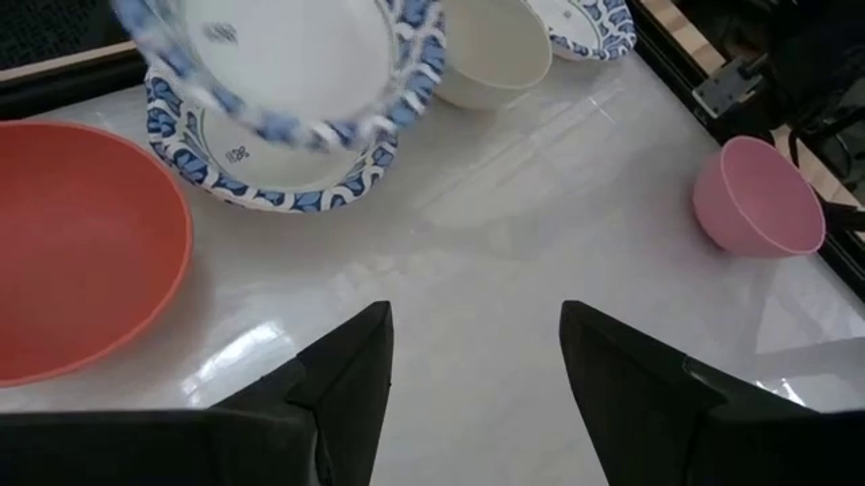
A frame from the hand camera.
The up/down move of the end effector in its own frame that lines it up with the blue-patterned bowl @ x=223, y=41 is 8 centimetres up.
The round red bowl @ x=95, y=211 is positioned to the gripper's left.
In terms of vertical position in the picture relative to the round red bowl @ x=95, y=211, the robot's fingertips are further down.
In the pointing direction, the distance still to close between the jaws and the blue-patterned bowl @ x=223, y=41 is 16 centimetres.
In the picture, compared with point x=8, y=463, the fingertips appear higher.
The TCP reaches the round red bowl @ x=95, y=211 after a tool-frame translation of 24 centimetres left, 2 centimetres down and 18 centimetres forward.
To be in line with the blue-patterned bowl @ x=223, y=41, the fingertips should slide 12 centimetres left.
